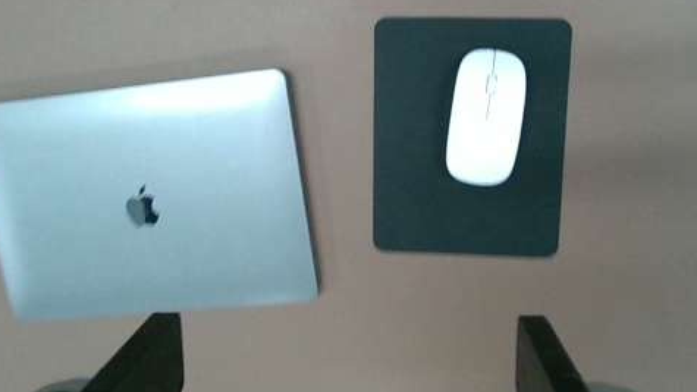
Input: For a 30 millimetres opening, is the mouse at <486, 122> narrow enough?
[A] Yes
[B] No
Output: B
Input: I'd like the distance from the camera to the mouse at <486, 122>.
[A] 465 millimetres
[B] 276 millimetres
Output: A
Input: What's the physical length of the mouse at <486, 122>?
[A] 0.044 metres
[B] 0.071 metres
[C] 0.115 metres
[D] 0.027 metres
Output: C
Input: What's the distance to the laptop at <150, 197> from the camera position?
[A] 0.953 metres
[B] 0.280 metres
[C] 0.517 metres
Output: C
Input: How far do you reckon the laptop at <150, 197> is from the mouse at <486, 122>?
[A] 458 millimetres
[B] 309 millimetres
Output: B
